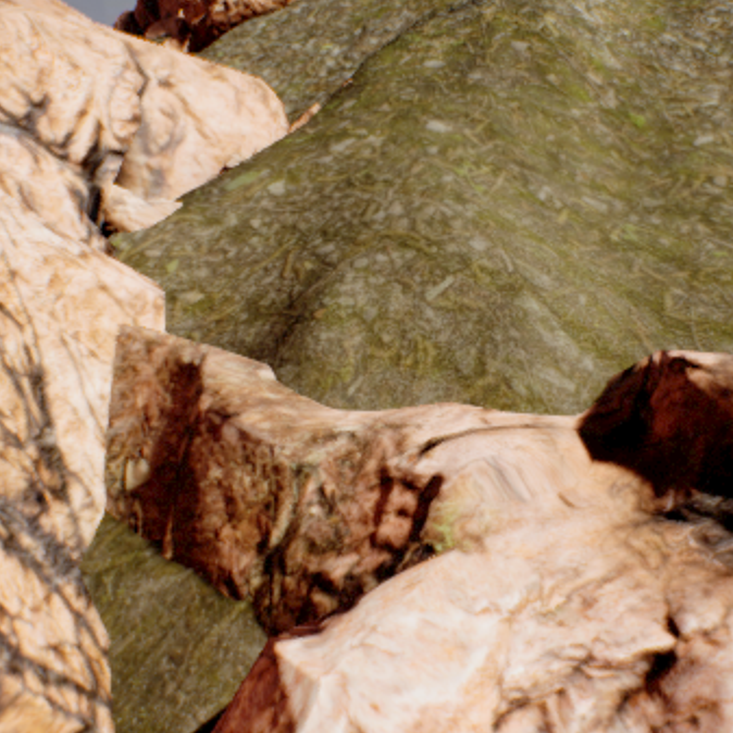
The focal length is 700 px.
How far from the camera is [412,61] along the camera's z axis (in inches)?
1359

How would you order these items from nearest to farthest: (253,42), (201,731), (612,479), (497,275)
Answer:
(201,731)
(612,479)
(497,275)
(253,42)

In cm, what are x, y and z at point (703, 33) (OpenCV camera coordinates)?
(1915, -1894, 3610)

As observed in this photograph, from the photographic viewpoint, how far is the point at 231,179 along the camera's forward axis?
28938 mm

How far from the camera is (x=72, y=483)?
1770 cm

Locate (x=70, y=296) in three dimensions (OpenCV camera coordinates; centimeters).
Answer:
(-768, -193, 1970)

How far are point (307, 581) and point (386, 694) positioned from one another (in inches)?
195

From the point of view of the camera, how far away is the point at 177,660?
560 inches

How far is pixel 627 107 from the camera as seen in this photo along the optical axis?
30484mm

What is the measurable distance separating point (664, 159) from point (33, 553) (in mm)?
25854

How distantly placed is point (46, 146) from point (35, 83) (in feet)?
6.54

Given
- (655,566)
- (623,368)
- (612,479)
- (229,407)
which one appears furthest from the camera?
(623,368)

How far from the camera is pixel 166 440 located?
18323mm

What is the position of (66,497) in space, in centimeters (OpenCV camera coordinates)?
(-676, 293, 1747)

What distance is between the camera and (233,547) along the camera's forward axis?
15145 millimetres

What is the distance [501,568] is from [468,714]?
2.99 meters

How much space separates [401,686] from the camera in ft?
29.6

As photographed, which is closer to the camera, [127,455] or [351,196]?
[127,455]

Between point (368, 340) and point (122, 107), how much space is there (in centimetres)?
1519

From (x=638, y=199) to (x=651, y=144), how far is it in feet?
16.9

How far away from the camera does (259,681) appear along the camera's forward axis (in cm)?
1012

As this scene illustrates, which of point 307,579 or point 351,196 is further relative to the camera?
point 351,196
